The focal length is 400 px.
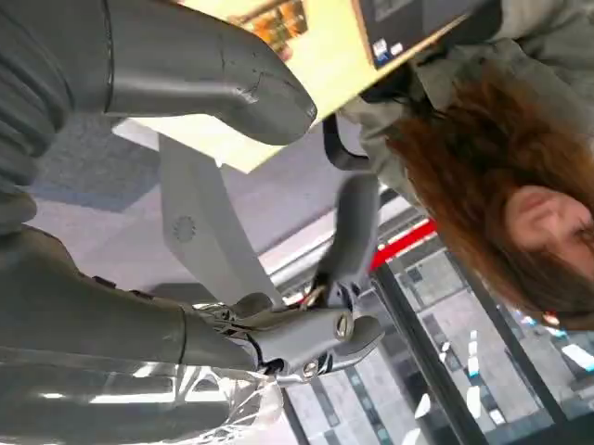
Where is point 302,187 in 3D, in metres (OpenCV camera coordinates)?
(0.040, -0.245, 2.835)

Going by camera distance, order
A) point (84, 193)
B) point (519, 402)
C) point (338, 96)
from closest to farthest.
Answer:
point (338, 96) → point (84, 193) → point (519, 402)

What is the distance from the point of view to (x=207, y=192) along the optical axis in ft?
4.713

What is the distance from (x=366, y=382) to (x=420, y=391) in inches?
19.72

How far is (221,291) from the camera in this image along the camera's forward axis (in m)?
1.289

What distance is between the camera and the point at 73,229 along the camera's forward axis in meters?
2.004

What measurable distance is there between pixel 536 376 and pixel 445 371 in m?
0.694

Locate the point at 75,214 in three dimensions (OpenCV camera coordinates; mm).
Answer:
(-1035, -37, 1911)

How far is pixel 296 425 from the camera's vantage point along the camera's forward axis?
395.3cm

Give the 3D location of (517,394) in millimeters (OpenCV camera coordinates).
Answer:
(1785, 1395, 3147)

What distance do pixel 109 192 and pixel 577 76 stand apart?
181.7 centimetres

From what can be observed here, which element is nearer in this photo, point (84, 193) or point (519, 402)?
point (84, 193)

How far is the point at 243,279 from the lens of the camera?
1304mm

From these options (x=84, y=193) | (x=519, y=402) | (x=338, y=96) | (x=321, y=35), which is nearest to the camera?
(x=321, y=35)

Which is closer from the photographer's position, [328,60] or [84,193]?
[328,60]

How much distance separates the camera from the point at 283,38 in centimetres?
45.9

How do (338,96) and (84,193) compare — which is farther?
(84,193)

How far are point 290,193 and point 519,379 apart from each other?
2398 millimetres

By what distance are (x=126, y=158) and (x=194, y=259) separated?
2.196 feet

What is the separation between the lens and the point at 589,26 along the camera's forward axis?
0.662 metres

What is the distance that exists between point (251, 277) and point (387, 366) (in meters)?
2.771

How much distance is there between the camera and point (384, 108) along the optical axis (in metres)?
0.847

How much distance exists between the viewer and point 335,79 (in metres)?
0.581
